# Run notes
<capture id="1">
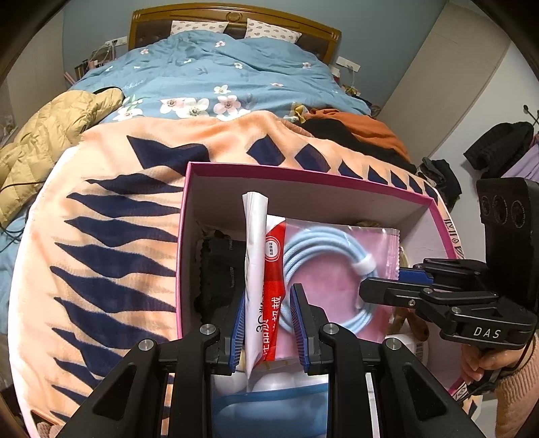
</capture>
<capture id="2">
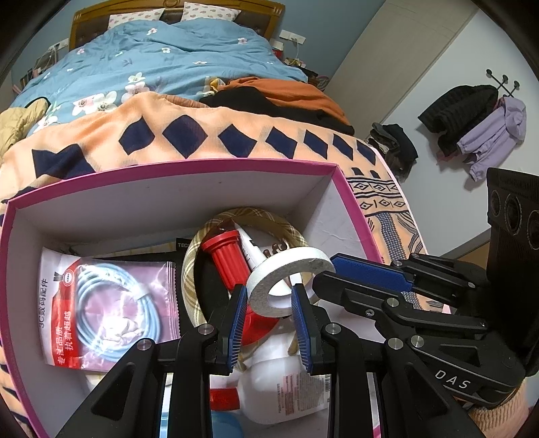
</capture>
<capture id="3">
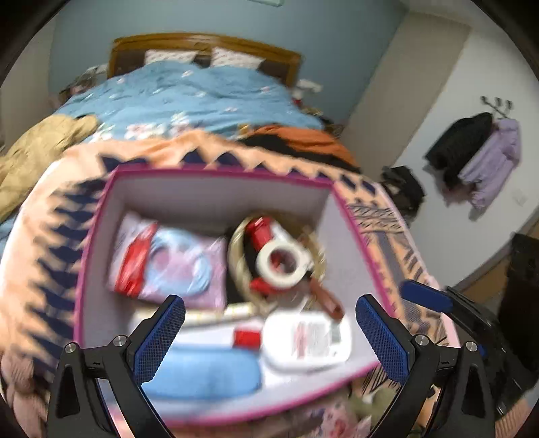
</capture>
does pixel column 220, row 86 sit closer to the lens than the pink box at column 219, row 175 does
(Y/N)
N
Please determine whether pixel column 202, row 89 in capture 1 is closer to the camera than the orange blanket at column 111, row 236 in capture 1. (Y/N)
N
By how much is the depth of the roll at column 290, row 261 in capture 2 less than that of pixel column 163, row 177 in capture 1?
0.124 meters
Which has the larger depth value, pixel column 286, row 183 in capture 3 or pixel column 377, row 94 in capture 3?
pixel column 377, row 94 in capture 3
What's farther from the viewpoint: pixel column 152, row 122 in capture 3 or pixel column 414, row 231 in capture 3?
pixel column 414, row 231 in capture 3
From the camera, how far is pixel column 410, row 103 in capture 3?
about 1.237 meters
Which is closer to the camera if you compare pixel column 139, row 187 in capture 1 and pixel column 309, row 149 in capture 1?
pixel column 139, row 187 in capture 1
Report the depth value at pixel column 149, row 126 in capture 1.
about 0.277 meters
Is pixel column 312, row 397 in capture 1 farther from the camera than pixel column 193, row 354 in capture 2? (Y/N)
Y
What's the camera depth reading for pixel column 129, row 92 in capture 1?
about 0.451 meters
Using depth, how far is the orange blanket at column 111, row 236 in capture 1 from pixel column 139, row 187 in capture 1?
about 0.072 meters
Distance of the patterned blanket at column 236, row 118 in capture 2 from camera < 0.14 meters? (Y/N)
N
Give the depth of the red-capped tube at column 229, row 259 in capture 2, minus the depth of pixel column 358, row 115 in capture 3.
-1.722 meters
